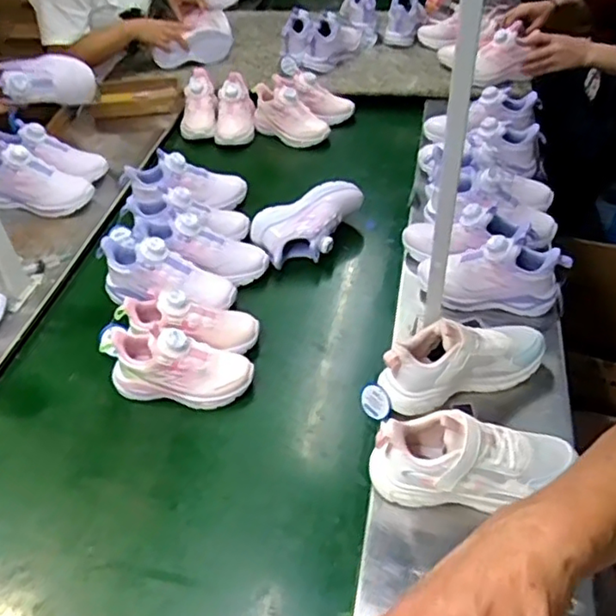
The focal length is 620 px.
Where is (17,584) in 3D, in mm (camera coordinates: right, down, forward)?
(-333, 317, 708)

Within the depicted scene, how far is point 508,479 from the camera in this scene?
2.219ft

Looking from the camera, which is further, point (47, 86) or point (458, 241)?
point (47, 86)

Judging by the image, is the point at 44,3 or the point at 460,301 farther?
the point at 44,3

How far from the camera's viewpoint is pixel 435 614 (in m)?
0.258

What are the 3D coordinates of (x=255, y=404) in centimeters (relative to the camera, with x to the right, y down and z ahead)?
(-7.4, 13.6, 86.6)

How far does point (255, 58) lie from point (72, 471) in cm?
128.5

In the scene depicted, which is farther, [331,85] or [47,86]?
[331,85]

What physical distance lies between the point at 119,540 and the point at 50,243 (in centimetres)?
60.8

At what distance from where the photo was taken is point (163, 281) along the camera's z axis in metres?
0.970

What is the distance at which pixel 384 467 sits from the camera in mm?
697

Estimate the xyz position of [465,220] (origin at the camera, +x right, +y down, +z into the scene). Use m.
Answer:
(0.242, -0.135, 0.950)

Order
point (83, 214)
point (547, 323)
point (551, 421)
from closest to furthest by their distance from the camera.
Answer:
point (551, 421), point (547, 323), point (83, 214)

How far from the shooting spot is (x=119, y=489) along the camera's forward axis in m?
0.792

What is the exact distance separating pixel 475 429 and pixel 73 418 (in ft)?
1.801

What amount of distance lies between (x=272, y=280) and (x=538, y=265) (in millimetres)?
431

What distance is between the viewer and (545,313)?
917 mm

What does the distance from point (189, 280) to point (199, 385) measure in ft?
0.670

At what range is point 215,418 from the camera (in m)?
0.859

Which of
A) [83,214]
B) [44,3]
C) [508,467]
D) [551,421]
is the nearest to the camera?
[508,467]

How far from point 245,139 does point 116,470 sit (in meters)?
0.855

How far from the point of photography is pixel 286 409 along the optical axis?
0.869m

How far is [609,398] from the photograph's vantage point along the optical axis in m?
1.149
